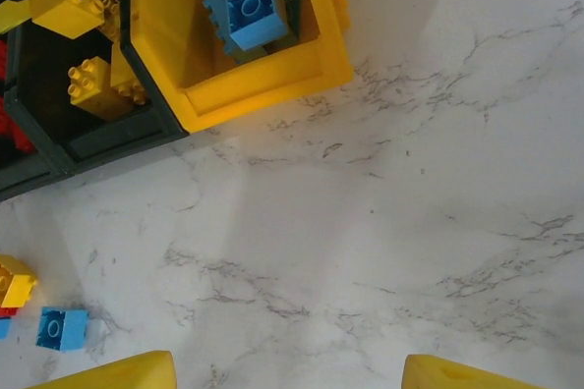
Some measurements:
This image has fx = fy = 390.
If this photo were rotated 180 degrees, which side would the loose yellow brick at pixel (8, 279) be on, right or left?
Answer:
Right.
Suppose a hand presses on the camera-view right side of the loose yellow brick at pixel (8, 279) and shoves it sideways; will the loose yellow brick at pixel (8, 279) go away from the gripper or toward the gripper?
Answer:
Away from the gripper.
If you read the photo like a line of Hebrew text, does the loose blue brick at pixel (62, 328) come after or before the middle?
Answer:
After.
